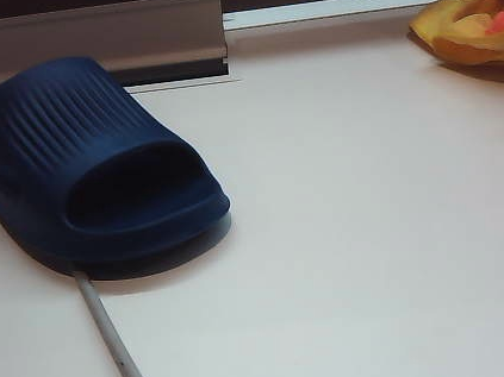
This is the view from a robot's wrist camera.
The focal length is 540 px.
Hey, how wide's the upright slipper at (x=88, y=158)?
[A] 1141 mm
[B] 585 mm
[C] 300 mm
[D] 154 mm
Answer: D
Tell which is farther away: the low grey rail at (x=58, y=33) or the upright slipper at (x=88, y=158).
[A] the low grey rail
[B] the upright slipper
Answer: A
